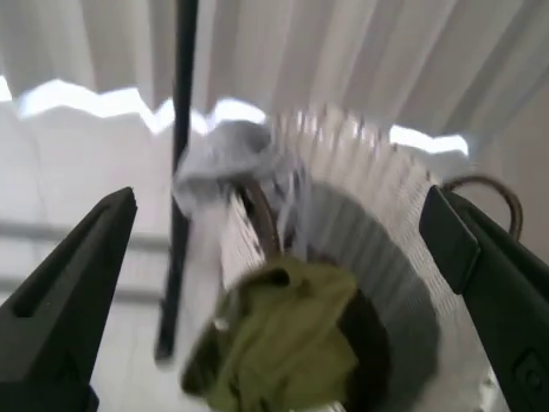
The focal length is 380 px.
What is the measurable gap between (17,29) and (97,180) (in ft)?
1.650

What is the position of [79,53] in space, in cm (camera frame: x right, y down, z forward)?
(-58.7, -46.0, 111.0)

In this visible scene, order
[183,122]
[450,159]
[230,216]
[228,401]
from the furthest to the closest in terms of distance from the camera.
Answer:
[450,159], [183,122], [230,216], [228,401]

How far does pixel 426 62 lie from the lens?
117.9cm

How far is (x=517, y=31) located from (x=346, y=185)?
82.7cm

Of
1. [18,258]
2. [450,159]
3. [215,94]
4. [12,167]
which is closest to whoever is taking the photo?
[18,258]

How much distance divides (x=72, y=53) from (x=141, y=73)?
209 mm

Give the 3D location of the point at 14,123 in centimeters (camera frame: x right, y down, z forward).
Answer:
(-78.9, -25.1, 110.3)

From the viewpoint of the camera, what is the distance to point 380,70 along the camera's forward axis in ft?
3.939

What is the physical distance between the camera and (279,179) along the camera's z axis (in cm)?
40.5

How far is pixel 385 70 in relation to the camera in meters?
1.201

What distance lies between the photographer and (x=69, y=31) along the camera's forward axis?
1063 millimetres

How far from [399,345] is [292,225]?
38.2 cm

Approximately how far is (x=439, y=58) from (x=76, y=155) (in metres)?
1.118

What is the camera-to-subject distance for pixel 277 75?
1193mm

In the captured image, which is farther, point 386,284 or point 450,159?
point 450,159

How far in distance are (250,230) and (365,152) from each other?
333 mm

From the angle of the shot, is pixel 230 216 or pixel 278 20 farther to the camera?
pixel 278 20

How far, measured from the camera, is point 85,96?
1209mm

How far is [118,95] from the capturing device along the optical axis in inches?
48.26

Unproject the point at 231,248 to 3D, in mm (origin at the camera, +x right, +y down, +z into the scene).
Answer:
(-55, 53, 480)

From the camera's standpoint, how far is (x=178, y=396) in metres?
0.717

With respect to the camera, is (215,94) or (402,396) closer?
(402,396)
